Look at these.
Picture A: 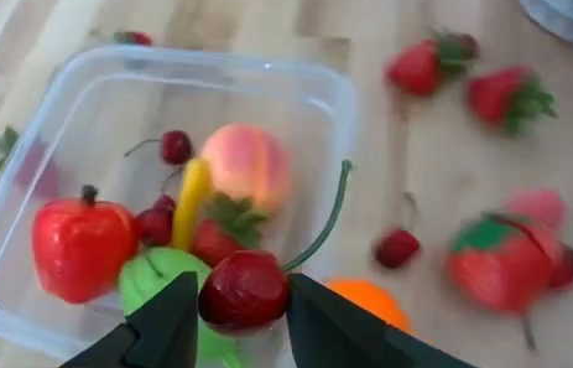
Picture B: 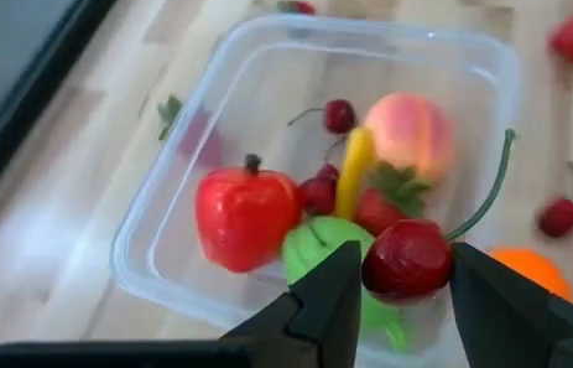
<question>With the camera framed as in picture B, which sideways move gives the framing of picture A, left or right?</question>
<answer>Right</answer>
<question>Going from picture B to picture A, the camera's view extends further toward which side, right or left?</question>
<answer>Right</answer>
